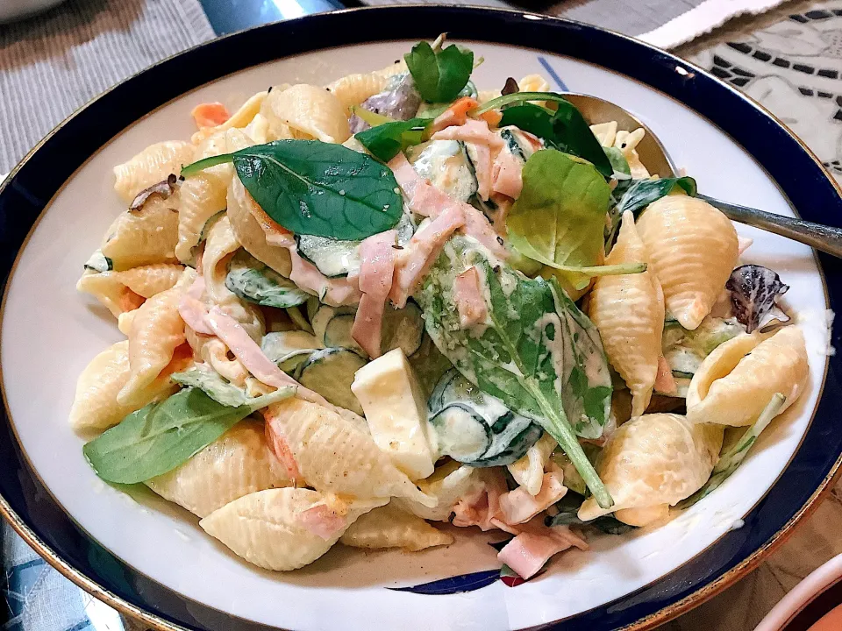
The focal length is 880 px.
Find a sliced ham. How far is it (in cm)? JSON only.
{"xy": [374, 289], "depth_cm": 25.3}
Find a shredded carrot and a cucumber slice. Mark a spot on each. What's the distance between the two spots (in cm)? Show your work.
Shredded carrot: pixel (453, 114), depth ≈ 29.3 cm
Cucumber slice: pixel (491, 416), depth ≈ 24.4 cm
Offset in the image plane ≈ 9.5 cm
Depth offset = 29.3 − 24.4 = 4.9 cm
Total distance = √(offset in the image plane² + depth offset²) = √(9.5² + 4.9²) = 10.7 cm
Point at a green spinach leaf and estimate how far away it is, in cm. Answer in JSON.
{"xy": [524, 350], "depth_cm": 24.5}
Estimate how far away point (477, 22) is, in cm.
36.1
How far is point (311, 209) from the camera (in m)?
0.257
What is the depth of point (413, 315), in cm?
26.8
